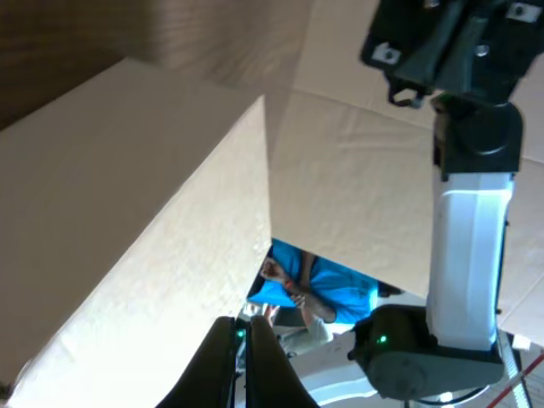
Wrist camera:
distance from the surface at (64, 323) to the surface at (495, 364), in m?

0.404 meters

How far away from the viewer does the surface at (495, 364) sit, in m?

0.372 meters

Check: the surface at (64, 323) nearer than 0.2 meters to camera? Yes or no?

Yes

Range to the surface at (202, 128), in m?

0.185 meters

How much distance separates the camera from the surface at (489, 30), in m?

0.239 meters

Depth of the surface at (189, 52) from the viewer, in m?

0.330 meters

